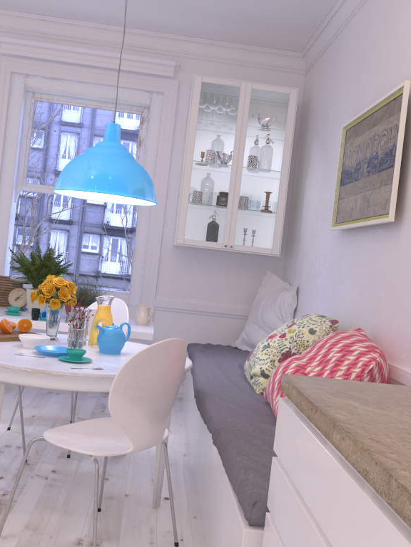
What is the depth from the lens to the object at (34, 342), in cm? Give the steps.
Edge pixels: (18, 337), (50, 340)
Physical size across the line of sight ~ 15.1 cm
Size in the image = sqrt((50 - 18)**2 + (340 - 337)**2) = 32 px
Focal length ~ 630 px
Distance from the camera = focal length * physical size / size in the image = 630 * 15.1 / 32 = 297.3 cm
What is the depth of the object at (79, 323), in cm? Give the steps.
Edge pixels: (78, 302), (71, 347)
Physical size across the line of sight ~ 22.2 cm
Size in the image = sqrt((78 - 71)**2 + (347 - 302)**2) = 46 px
Distance from the camera = focal length * physical size / size in the image = 630 * 22.2 / 46 = 304.0 cm
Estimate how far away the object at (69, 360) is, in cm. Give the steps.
Edge pixels: (58, 358), (92, 360)
Physical size across the line of sight ~ 14.9 cm
Size in the image = sqrt((92 - 58)**2 + (360 - 358)**2) = 34 px
Distance from the camera = focal length * physical size / size in the image = 630 * 14.9 / 34 = 276.1 cm
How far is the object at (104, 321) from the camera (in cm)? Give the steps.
Edge pixels: (105, 295), (96, 346)
Physical size across the line of sight ~ 26.9 cm
Size in the image = sqrt((105 - 96)**2 + (346 - 295)**2) = 52 px
Distance from the camera = focal length * physical size / size in the image = 630 * 26.9 / 52 = 325.9 cm
